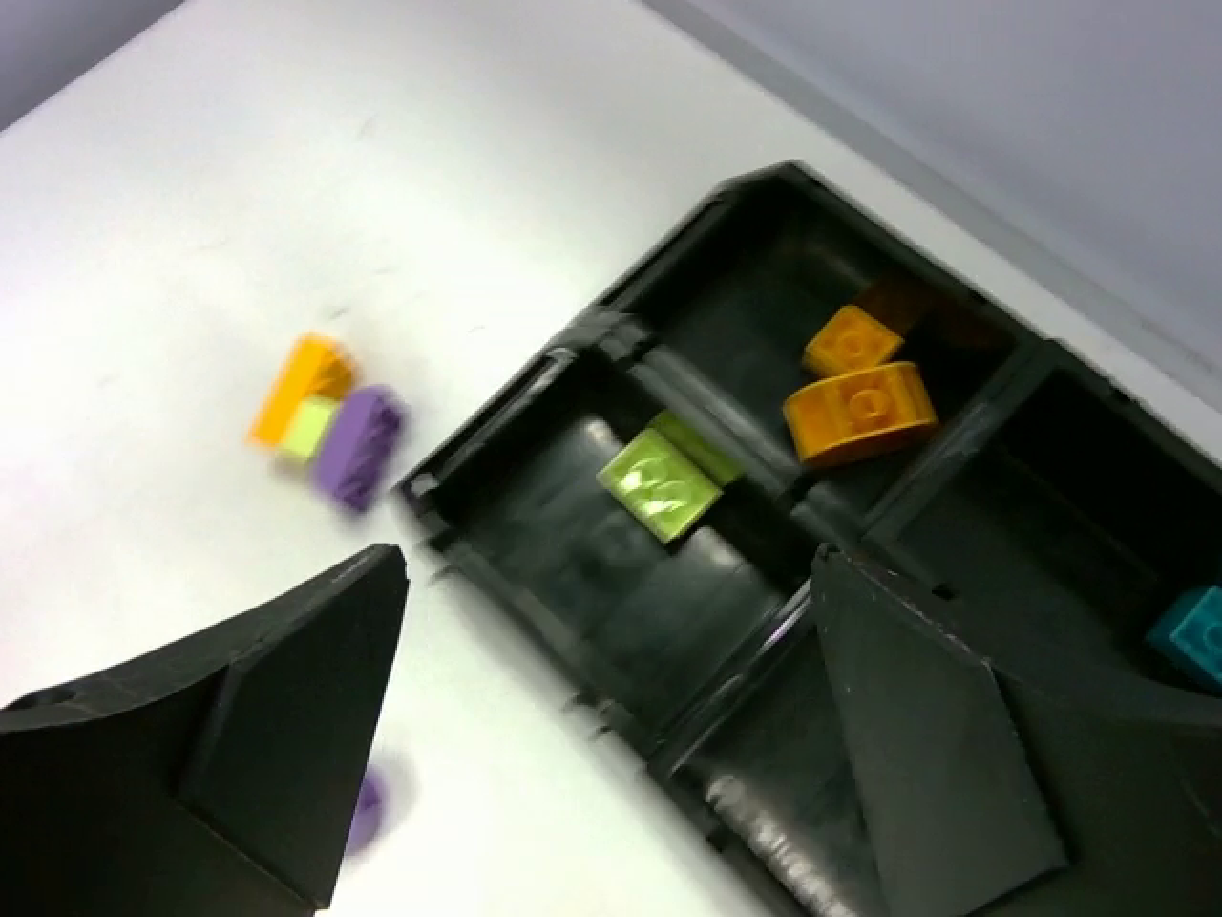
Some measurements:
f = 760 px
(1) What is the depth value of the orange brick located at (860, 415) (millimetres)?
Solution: Roughly 345 millimetres
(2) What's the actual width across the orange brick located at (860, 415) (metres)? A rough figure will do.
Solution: Roughly 0.04 metres
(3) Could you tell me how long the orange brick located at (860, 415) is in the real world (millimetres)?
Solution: Roughly 62 millimetres
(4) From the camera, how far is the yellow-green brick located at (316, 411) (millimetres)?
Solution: Roughly 381 millimetres
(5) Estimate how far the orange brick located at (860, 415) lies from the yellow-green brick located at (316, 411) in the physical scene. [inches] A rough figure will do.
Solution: Roughly 10 inches
